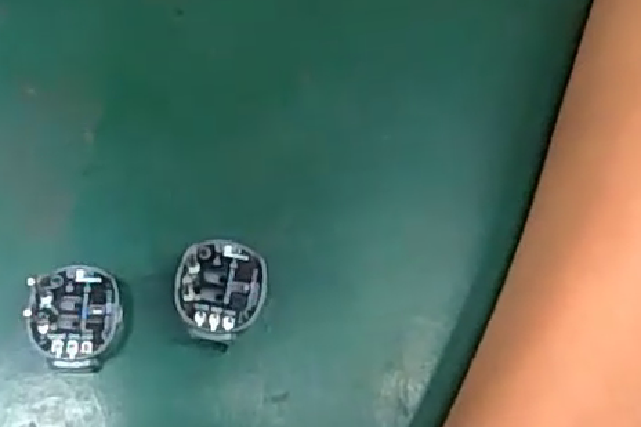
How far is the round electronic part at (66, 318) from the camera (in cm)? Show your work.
Opposite edges: (73, 265), (73, 370)
Physical size ≈ 3.0 cm
Apparent size = 370 - 265 = 105 px
Focal length ≈ 870 px
Distance from the camera = focal length × physical size / apparent size = 870 × 3.0 / 105 = 24.9 cm
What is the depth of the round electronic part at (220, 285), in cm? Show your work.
Opposite edges: (219, 239), (219, 343)
Physical size ≈ 3.0 cm
Apparent size = 343 - 239 = 104 px
Distance from the camera = focal length × physical size / apparent size = 870 × 3.0 / 104 = 25.1 cm
